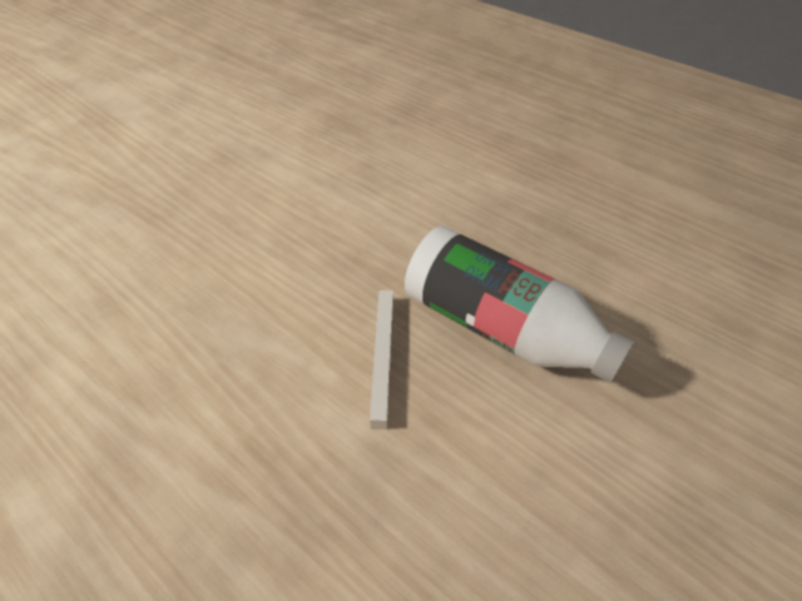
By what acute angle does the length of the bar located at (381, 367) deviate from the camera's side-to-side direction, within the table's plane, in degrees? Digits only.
88
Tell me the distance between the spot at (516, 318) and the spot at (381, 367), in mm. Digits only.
93
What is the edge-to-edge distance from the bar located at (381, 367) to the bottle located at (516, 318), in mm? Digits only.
11
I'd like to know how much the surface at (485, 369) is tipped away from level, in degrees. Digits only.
0
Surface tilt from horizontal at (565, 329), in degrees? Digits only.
44
